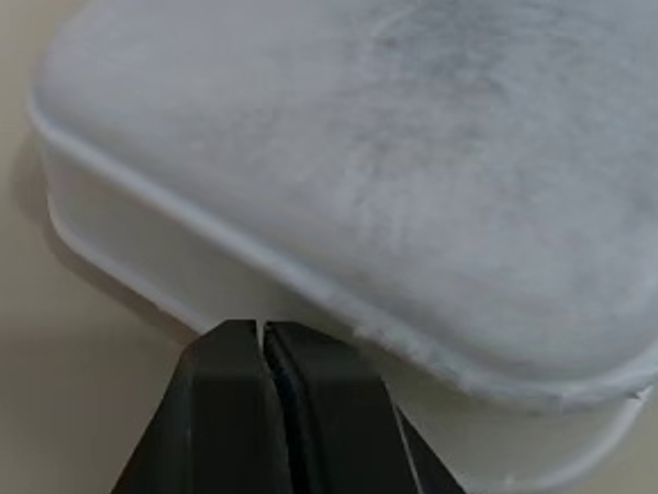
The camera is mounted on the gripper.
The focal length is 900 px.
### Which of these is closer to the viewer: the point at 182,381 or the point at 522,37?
the point at 182,381

